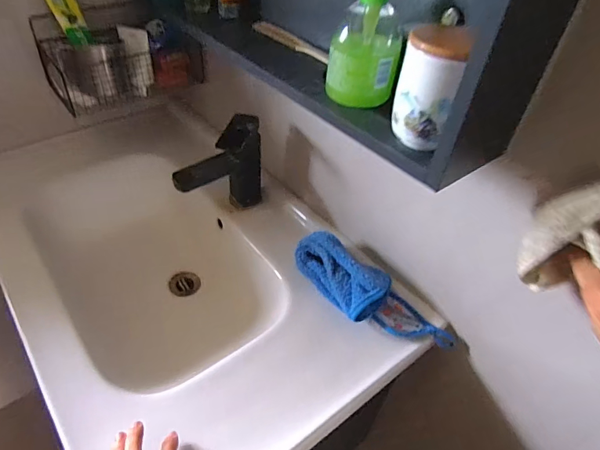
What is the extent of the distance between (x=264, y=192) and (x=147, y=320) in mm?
321

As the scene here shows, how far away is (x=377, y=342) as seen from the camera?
0.581m

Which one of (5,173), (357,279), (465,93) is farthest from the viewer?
(5,173)

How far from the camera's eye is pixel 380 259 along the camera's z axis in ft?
2.194

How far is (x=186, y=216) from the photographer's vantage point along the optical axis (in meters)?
0.813

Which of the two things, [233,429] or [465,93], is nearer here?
[465,93]

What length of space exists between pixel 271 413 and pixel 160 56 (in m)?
0.694

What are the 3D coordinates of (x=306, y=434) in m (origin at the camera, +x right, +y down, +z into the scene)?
(0.008, 0.242, 0.494)

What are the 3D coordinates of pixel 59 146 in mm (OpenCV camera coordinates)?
(-459, -150, 791)

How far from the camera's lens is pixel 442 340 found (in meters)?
0.607

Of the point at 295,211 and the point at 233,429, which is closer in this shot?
the point at 233,429

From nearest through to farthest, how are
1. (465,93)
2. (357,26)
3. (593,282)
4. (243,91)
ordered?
(465,93), (593,282), (357,26), (243,91)

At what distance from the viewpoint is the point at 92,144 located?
83.3 cm

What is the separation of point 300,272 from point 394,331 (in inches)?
6.30

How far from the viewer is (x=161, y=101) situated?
0.876m

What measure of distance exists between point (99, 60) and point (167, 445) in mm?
650

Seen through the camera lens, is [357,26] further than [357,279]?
No

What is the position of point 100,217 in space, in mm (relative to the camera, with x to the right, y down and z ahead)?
(-383, -15, 799)

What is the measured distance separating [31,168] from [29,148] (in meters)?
0.037

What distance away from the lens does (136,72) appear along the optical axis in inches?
32.70

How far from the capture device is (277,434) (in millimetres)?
488

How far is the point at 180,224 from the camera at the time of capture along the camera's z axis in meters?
0.823

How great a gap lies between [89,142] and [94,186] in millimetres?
90
